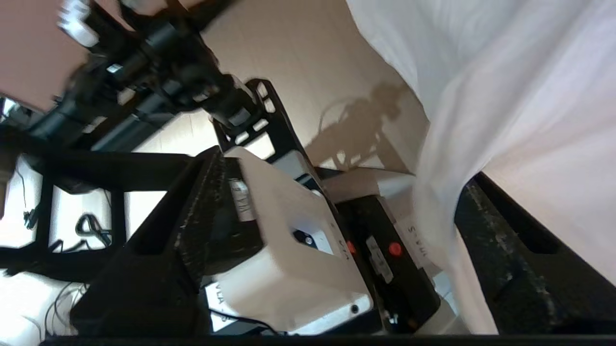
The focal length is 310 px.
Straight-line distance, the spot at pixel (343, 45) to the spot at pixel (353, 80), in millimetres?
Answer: 192
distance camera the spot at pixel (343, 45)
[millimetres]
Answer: 1251
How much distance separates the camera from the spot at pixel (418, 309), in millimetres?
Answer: 603
